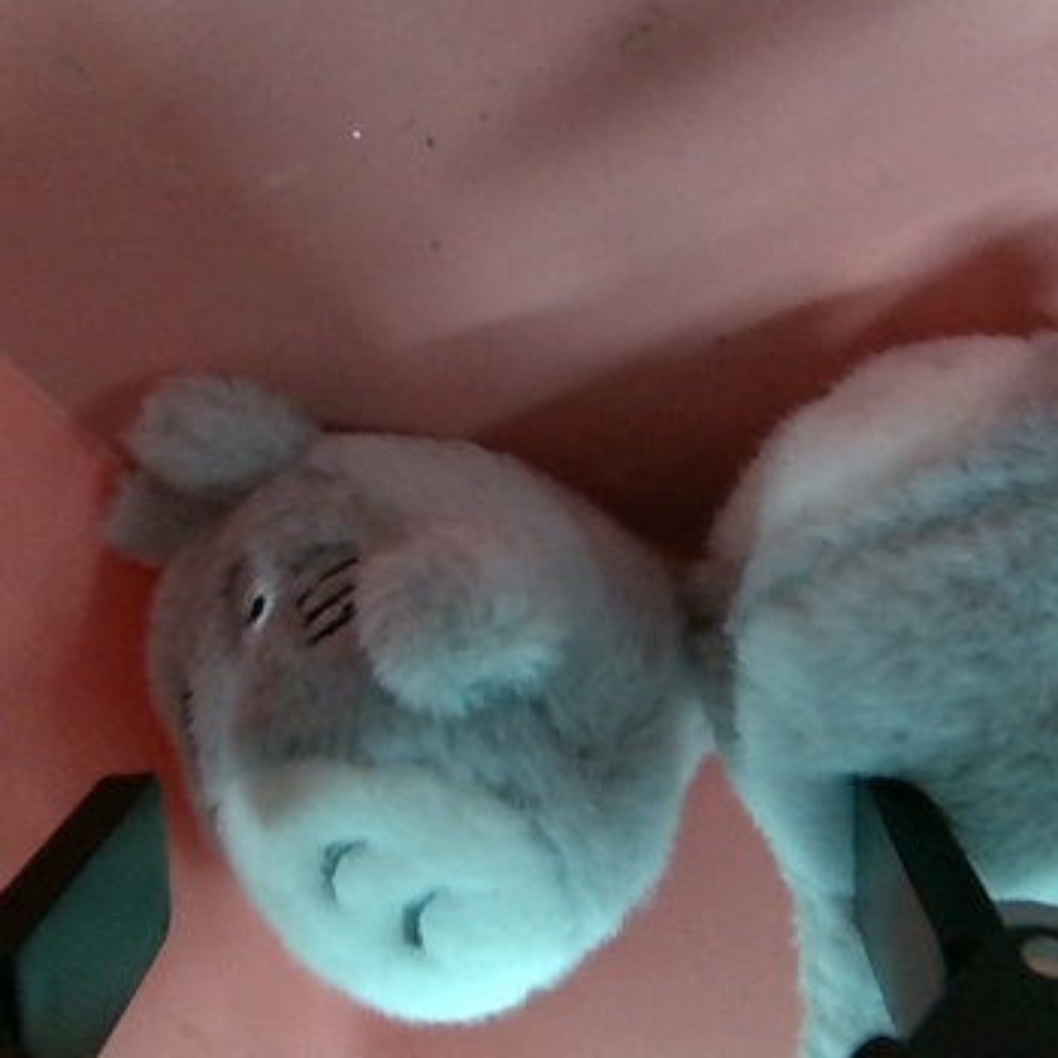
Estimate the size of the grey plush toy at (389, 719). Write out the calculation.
Physical span ≈ 8.0 cm
Endpoints: (148, 653), (685, 801)
Span in the image = sqrt((685 - 148)^2 + (801 - 653)^2) = 557 px
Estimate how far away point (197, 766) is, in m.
0.159
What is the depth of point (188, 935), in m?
0.192
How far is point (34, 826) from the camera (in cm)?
17.0
